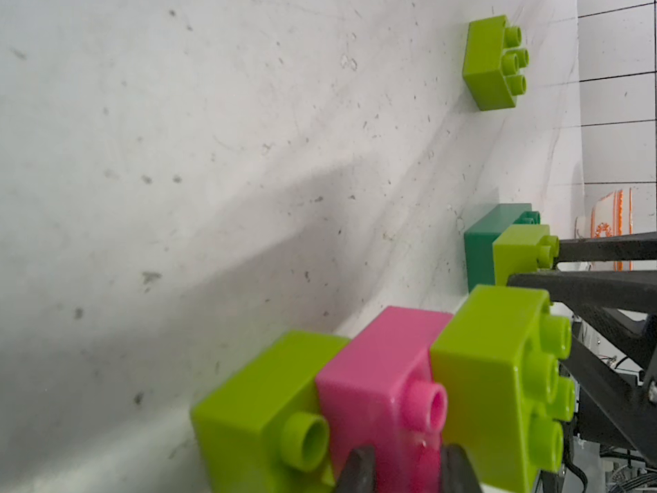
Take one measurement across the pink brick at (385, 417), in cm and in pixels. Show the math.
Real size ≈ 2.5 cm
Edge pixels: (322, 413), (444, 421)
Apparent size = sqrt((444 - 322)^2 + (421 - 413)^2) = 122 px
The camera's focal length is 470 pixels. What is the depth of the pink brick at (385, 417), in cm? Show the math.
Depth = focal length * real size / apparent size = 470 * 2.5 / 122 = 9.6 cm
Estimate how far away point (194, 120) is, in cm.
9.3
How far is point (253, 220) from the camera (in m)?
0.106
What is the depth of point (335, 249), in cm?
13.5
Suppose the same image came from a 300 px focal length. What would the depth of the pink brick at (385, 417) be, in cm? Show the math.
Depth = focal length * real size / apparent size = 300 * 2.5 / 122 = 6.1 cm
